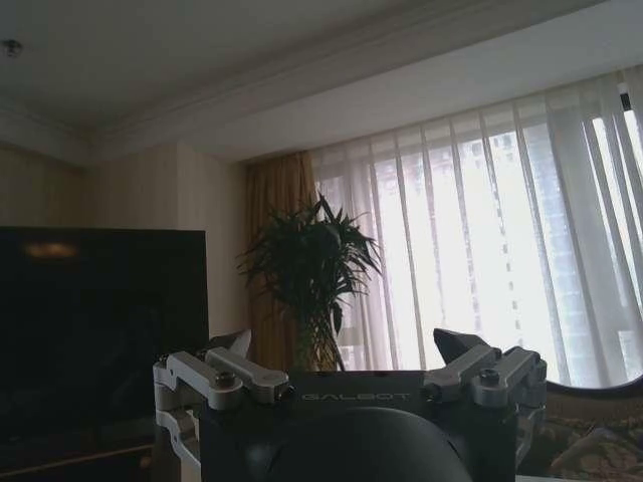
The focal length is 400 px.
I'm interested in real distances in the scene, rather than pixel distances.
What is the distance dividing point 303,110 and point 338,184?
0.78m

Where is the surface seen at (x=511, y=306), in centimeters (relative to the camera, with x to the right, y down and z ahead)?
(109.7, 34.9, 228.1)

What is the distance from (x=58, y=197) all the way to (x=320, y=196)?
1.72 metres

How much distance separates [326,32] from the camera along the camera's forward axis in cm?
190.8

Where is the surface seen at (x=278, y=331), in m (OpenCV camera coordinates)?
(-0.295, 0.573, 2.659)

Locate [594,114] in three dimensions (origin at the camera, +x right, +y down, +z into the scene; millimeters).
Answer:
(1565, -760, 2258)

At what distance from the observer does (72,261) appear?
1871 millimetres

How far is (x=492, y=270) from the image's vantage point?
7.699 ft

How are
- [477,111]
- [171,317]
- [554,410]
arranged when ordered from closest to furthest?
[554,410] → [171,317] → [477,111]

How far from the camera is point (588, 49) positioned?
185.2cm

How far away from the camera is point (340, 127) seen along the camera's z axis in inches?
94.64

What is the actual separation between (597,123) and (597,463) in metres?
1.85

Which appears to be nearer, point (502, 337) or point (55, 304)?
point (55, 304)

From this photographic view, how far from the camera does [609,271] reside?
6.983ft

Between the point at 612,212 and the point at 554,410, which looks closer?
the point at 554,410

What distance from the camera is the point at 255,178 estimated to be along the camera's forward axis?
2899 mm

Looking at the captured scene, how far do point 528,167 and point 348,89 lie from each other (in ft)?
3.96

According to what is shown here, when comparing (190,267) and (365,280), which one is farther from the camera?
(365,280)

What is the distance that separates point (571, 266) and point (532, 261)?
193mm

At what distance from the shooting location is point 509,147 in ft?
7.88

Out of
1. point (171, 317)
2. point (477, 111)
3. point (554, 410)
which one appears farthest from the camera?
point (477, 111)

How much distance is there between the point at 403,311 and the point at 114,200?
196.1cm

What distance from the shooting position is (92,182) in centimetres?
257.9
